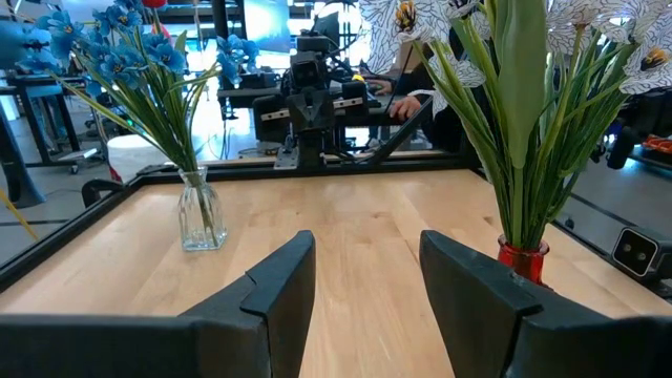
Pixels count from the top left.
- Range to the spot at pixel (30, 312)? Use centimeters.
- 36.7cm
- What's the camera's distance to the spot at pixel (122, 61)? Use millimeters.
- 337mm
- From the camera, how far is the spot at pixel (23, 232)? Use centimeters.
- 246.9cm
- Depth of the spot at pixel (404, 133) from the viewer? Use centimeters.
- 76.9cm
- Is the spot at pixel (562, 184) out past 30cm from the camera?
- No
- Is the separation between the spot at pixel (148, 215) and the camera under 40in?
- Yes
